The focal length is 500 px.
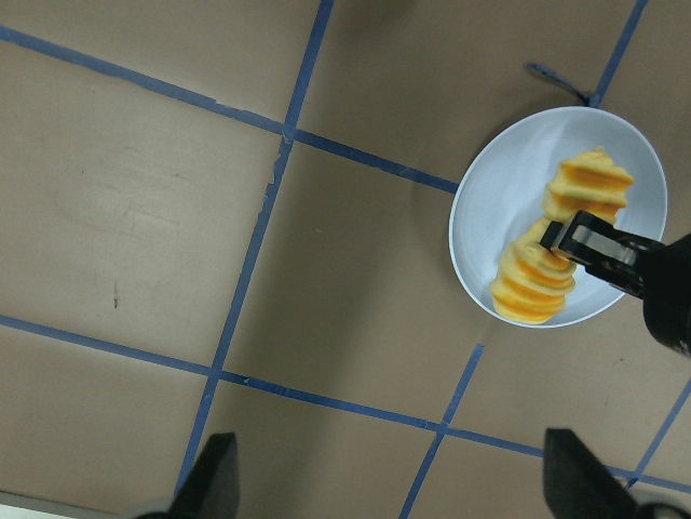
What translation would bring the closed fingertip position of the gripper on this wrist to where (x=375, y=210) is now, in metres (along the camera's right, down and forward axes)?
(0.012, -0.103, 0.289)

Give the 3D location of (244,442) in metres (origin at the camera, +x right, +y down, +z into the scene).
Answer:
(-0.106, 0.184, 0.510)

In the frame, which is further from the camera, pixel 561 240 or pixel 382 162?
pixel 382 162

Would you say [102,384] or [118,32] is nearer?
[118,32]

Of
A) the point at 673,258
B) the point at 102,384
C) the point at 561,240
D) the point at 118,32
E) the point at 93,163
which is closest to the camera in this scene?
the point at 673,258

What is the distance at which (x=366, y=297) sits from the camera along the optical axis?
47.5cm

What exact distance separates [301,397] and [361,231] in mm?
178

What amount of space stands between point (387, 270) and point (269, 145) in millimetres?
155

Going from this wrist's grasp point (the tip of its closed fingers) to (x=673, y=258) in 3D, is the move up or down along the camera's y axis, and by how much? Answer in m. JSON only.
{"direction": "up", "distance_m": 0.059}

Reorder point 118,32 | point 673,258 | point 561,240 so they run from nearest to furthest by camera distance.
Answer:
1. point 673,258
2. point 561,240
3. point 118,32

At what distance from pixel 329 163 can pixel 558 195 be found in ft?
0.614

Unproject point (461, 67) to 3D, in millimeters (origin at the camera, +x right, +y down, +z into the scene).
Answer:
(95, -162, 420)

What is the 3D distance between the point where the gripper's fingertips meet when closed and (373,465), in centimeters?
40.6

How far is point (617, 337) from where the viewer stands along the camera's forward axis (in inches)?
20.27

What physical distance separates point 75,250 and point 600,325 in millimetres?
505

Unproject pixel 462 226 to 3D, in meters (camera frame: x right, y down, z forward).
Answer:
(0.102, -0.031, 0.449)

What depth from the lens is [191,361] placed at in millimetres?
477

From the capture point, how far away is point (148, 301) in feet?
1.493

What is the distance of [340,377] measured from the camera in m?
0.498

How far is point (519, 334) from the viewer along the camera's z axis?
1.649 ft

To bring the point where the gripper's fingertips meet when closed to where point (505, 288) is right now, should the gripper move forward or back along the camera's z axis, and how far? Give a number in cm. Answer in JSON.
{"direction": "forward", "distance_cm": 26.5}

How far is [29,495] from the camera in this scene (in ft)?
1.655

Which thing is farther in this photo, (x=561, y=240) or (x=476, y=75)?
(x=476, y=75)

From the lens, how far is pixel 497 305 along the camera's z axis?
43.9 cm

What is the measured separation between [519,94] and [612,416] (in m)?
0.361

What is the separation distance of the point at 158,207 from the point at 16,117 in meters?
0.127

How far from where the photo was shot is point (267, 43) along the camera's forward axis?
40.0 cm
